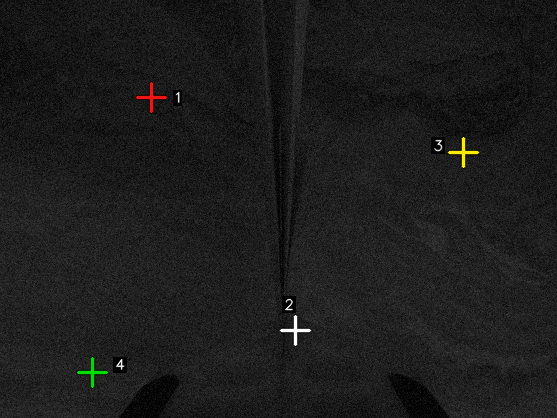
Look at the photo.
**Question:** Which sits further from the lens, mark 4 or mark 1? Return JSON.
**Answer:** {"answer": "mark 1"}

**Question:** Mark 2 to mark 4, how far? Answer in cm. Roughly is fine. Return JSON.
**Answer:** {"answer_cm": 18}

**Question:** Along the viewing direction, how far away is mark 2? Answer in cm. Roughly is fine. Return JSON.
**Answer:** {"answer_cm": 8}

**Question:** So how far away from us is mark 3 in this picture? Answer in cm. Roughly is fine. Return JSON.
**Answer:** {"answer_cm": 27}

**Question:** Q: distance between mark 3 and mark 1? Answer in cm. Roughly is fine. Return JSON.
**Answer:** {"answer_cm": 24}

